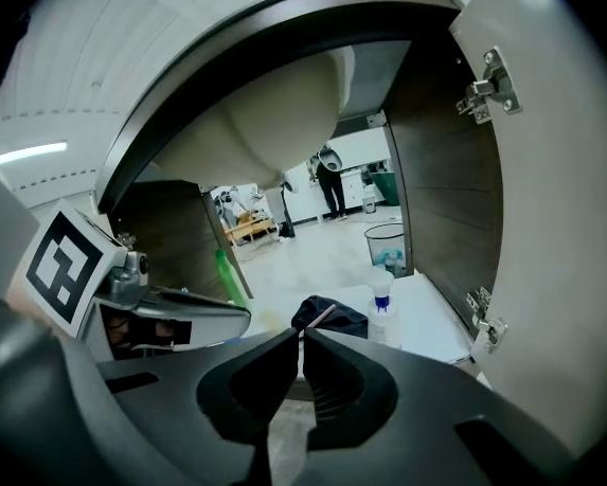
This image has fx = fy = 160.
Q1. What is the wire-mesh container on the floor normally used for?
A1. Holding rubbish

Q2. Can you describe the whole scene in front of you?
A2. I'm looking through an open cabinet with dark wooden sides and the underside of a pale basin above. Inside are a green bottle, a clear bottle with a blue collar and a dark cloth-like item. Beyond it is a bright room with a person in dark trousers, white cabinets and a wire-mesh bin on a pale floor.

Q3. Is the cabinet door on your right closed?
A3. No, it's open.

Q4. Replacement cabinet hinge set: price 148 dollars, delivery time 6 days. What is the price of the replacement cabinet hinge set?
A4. The replacement hinge set costs 148 dollars.

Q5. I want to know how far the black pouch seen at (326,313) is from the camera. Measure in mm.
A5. approx. 362 millimetres

